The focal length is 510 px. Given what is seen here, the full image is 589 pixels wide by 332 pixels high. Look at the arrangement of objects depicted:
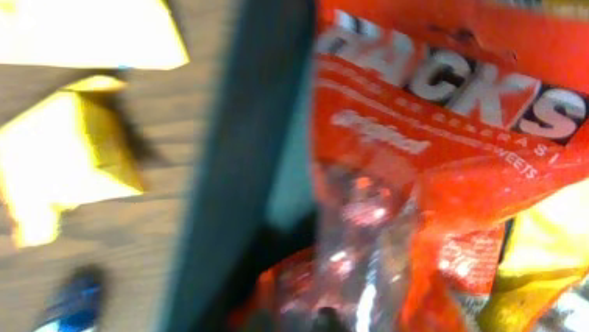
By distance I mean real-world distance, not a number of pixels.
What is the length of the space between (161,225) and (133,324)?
0.180 feet

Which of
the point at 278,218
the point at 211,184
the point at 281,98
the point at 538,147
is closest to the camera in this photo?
the point at 538,147

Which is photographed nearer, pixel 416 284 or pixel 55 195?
pixel 416 284

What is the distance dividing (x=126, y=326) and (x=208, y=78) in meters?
0.13

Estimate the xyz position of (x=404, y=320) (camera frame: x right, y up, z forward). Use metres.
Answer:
(0.033, -0.047, 0.155)

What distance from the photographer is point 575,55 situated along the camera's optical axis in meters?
0.14

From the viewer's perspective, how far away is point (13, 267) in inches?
10.85

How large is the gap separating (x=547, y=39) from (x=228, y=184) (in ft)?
0.35

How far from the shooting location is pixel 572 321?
0.527ft

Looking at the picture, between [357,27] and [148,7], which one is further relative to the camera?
[148,7]

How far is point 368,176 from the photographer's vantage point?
149mm

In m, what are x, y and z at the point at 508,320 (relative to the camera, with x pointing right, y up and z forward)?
(0.072, -0.052, 0.171)

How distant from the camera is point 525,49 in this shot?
145 mm

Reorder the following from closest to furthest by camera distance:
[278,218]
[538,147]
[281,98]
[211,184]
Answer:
1. [538,147]
2. [211,184]
3. [281,98]
4. [278,218]

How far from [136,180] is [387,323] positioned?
133 millimetres

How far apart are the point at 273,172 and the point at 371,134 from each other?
68 mm

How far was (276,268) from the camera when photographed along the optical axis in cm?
19.9

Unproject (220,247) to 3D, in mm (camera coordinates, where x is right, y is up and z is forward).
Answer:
(-26, -29, 180)

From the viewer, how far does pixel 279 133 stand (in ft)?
0.68

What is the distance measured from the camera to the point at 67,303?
0.799 feet

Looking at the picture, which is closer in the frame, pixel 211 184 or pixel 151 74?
pixel 211 184

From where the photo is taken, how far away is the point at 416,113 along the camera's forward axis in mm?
152

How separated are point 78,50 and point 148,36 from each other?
0.03 metres
